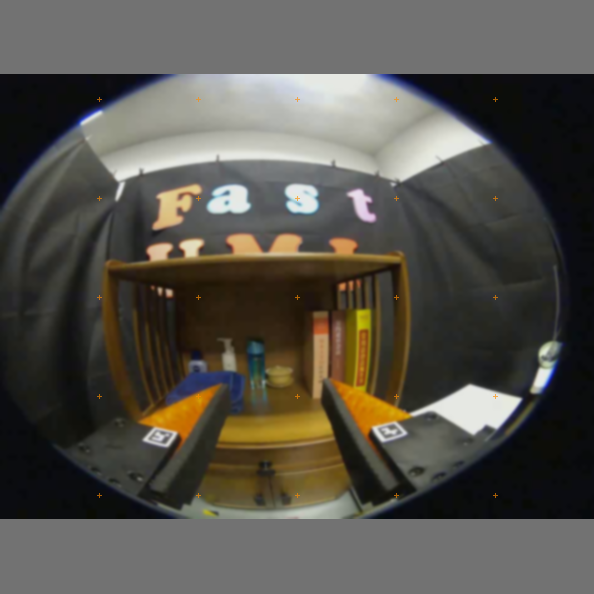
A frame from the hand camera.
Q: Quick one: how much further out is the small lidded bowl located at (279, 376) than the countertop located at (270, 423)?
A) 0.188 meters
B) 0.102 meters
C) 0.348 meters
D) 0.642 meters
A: A
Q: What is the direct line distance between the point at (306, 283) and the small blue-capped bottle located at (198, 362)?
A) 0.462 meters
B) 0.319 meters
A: A
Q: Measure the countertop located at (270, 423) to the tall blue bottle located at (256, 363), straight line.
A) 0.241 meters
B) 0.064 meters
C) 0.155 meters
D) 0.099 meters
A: A
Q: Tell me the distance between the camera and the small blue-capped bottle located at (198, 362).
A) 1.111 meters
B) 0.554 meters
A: B
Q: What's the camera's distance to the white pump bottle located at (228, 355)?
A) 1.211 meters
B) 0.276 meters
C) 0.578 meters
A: C
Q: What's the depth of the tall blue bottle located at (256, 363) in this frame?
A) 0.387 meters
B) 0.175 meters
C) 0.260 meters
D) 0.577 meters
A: D
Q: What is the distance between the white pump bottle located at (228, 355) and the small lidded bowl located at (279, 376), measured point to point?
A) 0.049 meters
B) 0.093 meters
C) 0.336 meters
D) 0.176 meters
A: D
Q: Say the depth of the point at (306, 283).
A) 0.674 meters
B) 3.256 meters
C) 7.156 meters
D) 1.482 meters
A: A
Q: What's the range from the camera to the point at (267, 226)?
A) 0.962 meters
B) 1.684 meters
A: A
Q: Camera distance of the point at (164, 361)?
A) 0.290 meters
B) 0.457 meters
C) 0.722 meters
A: B
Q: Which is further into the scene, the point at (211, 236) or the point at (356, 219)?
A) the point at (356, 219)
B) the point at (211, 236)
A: A
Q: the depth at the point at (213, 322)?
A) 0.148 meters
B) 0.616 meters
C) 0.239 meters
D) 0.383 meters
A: B
